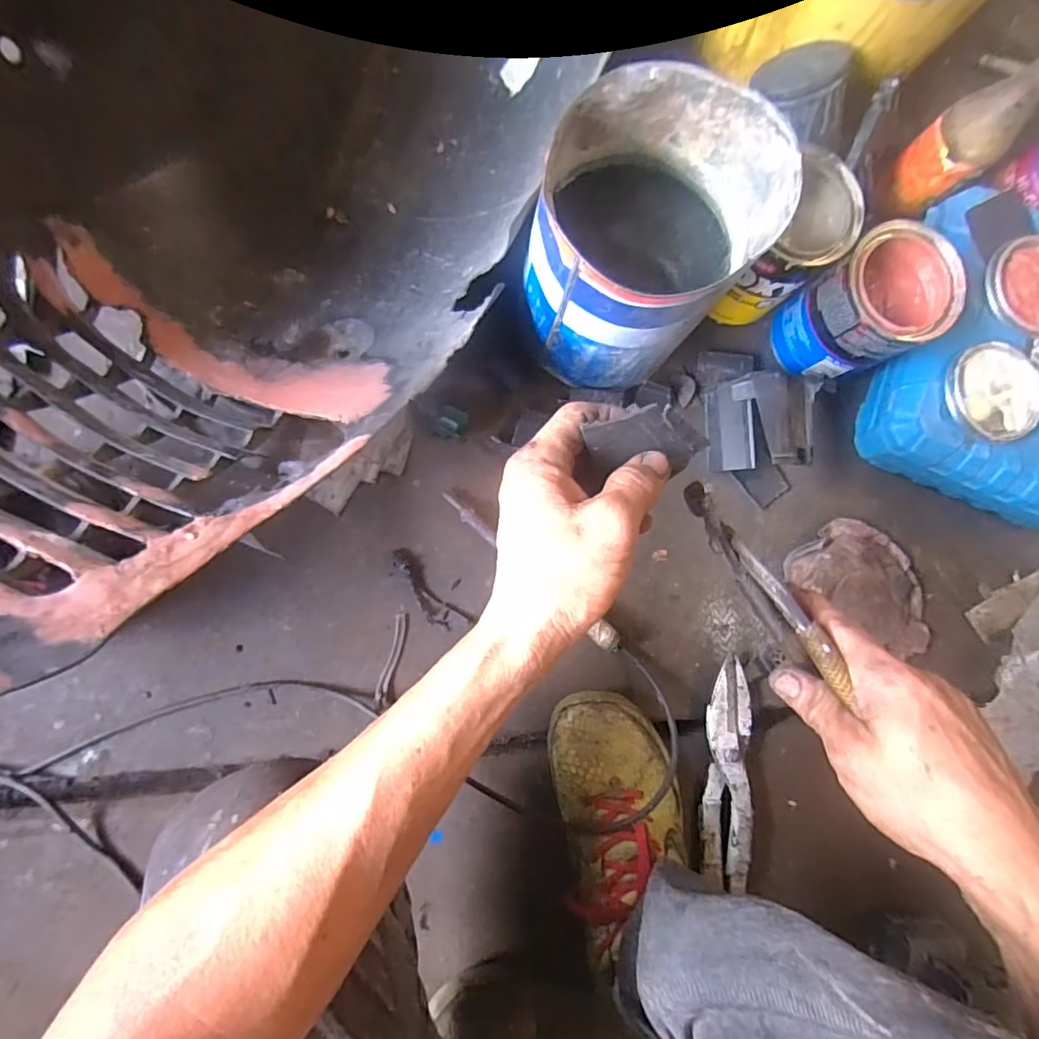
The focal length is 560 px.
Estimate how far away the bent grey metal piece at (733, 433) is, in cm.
54.1
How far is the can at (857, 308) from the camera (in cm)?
51.0
